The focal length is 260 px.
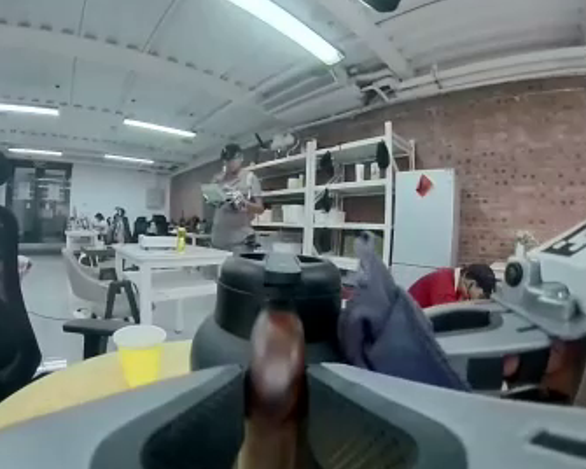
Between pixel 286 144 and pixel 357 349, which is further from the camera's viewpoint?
pixel 286 144

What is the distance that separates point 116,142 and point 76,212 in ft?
5.524

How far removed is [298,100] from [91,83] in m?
2.931

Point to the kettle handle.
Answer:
(279, 385)

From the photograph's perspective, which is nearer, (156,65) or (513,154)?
(513,154)

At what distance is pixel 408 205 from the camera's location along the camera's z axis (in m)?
2.336

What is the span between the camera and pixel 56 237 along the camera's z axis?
14.269 ft

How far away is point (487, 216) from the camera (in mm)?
2368

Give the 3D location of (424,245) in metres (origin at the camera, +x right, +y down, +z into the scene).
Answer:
(1.173, 0.098, 2.248)

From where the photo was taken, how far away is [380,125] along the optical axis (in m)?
3.171

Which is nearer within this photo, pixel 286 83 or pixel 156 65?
pixel 156 65

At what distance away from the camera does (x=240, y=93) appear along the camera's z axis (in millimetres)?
3418

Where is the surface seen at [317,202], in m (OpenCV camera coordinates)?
(0.293, -0.387, 3.129)

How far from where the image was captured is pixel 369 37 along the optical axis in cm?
210.7

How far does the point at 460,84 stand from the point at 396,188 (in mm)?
1330

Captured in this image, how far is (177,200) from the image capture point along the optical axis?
5434 mm

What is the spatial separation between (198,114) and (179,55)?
1.694 metres

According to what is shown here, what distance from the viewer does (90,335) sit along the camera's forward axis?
669 millimetres
